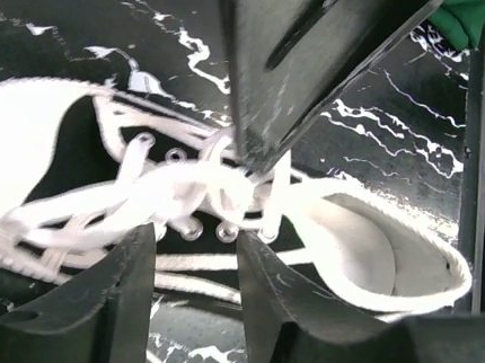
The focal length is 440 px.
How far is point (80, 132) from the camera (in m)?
0.19
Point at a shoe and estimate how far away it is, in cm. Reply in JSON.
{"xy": [38, 170], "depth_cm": 18.3}
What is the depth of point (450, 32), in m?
0.36
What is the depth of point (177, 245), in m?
0.18
